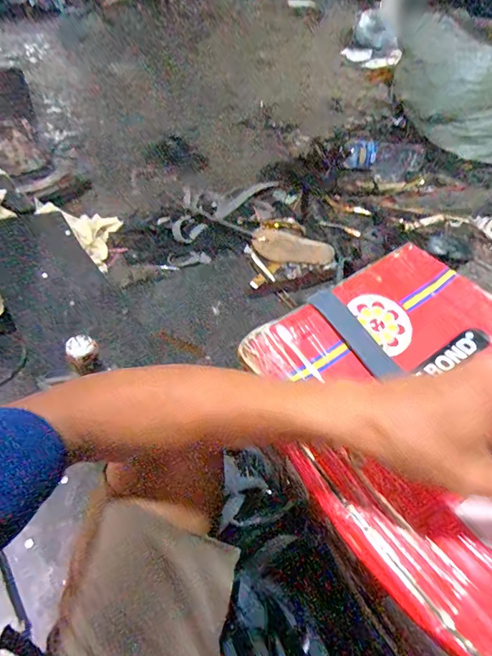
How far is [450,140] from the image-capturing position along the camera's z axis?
152.0 cm

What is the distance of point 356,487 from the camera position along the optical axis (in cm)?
30.0

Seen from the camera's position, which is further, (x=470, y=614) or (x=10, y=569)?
(x=10, y=569)

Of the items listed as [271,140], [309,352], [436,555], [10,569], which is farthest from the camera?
[271,140]

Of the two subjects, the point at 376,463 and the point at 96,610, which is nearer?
the point at 376,463

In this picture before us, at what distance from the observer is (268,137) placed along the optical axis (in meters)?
1.269

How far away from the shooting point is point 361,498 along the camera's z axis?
0.296 meters

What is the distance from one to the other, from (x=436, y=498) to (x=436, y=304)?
188mm

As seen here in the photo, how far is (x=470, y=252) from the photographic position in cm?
115.0

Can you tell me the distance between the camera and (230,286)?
1.154 meters

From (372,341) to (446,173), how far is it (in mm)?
1329

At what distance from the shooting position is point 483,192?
4.434 feet

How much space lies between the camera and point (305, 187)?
51.54 inches

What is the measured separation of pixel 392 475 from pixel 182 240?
0.961 metres

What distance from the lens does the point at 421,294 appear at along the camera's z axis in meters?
0.398

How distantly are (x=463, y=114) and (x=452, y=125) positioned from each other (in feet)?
0.163

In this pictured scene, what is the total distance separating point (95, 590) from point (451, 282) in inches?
18.48

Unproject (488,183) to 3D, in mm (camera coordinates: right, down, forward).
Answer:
(826, -485, 1385)

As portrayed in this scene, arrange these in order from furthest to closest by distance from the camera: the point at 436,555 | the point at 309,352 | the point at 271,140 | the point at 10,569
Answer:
the point at 271,140
the point at 10,569
the point at 309,352
the point at 436,555

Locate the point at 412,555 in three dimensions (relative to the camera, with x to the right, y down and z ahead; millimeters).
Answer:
(122, 166, 273)

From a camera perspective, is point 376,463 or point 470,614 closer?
point 470,614

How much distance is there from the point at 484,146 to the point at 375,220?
24.70 inches

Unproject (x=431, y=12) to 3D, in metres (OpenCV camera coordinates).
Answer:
(0.638, -1.068, 1.452)
